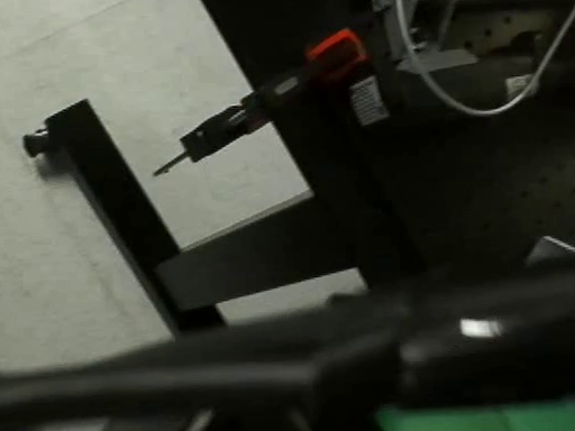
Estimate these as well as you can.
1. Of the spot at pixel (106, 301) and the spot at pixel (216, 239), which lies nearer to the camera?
The spot at pixel (216, 239)
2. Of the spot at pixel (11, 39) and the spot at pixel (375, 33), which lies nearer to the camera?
The spot at pixel (375, 33)
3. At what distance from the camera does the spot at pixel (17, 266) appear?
1.24 m
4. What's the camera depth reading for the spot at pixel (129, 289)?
1.29 m
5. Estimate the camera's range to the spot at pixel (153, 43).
1.39 m
